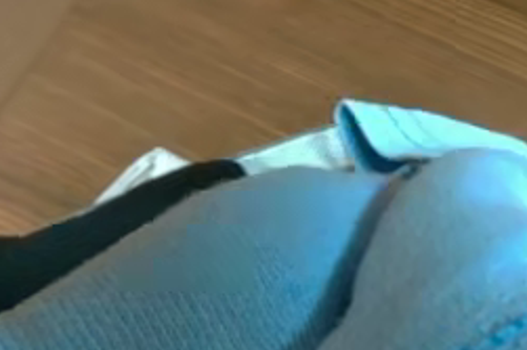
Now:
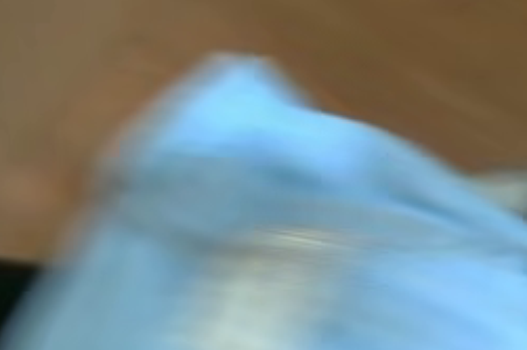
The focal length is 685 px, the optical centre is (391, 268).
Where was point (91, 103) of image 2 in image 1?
[7, 129]
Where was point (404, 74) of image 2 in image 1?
[269, 71]
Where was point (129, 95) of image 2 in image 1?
[39, 118]
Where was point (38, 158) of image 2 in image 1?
out of view
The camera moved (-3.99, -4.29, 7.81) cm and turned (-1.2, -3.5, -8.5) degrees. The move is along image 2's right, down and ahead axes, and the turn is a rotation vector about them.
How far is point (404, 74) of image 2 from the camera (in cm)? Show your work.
Same point in image 1: (269, 71)
Lens distortion: small
With the camera's turn undone = (269, 71) rotated by (1.2, 3.5, 8.5) degrees = (342, 44)
Disparity in x = 342 − 404 = -62 px
Pixels from centre = 342 − 391 = -49 px
Depth = (focal length × move right − pixels from centre × move ahead) / disparity = (685 × (-3.99) − (-49) × 7.81) / (-62) = (-2733.15 − (-382.69)) / (-62) = -2350.46 / (-62) = 37.9 cm
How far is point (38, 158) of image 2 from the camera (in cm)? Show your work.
Same point in image 1: out of view, so can't triangulate
Depth by eye ≈ 36.1 cm
